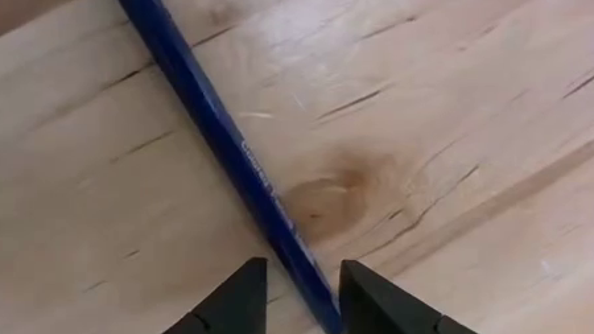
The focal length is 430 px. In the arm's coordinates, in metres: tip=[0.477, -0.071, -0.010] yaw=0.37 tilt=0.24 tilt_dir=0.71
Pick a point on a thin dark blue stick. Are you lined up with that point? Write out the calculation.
Thin dark blue stick: pixel (174, 64)
Going straight down, the gripper lands at: (309, 281)
Error right in the image ≈ -0.030 m
Error up in the image ≈ 0.052 m
Image right, in the arm's axes = (cos(yaw), sin(yaw)) = (cos(0.37), sin(0.37)) = (0.932, 0.362)
Image up, in the arm's axes = (-sin(yaw), cos(yaw)) = (-0.362, 0.932)
Move = error right × image right + error up × image up = -0.030 × (0.932, 0.362) + 0.052 × (-0.362, 0.932) = (-0.047, 0.038) m
Target = tip + move = (0.477, -0.071) + (-0.047, 0.038) = (0.430, -0.033) m
Distance to move = √((-0.047)² + 0.038²) = 0.060 m
Lined up (within 0.02 m)? 0.060 ≥ 0.02, so no
